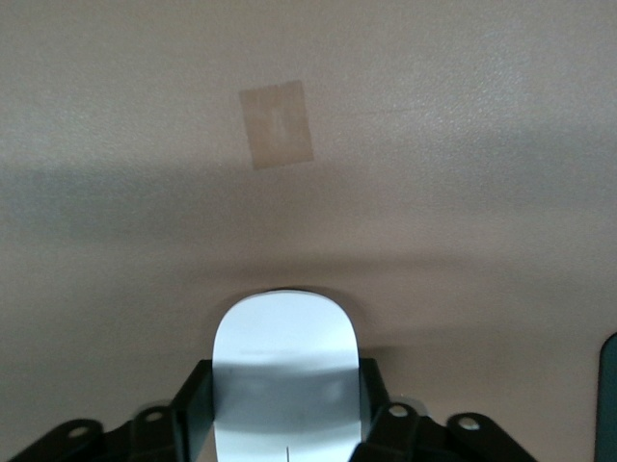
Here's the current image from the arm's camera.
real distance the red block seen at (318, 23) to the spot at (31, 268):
no red block in view
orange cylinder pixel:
not in the image
